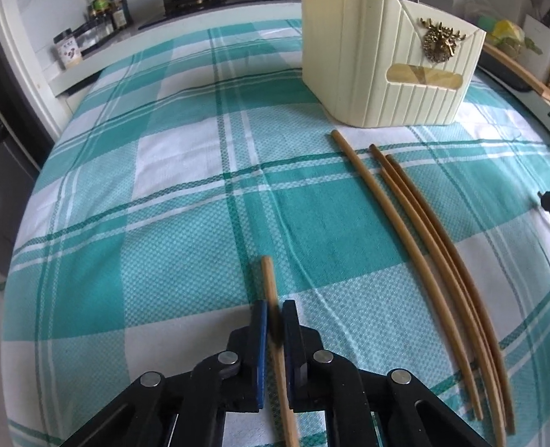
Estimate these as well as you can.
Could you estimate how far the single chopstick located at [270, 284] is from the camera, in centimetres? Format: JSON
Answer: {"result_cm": 13.0}
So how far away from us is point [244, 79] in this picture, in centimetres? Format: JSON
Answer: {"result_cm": 26.8}
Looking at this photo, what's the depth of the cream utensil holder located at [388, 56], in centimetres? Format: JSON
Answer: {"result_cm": 14.5}
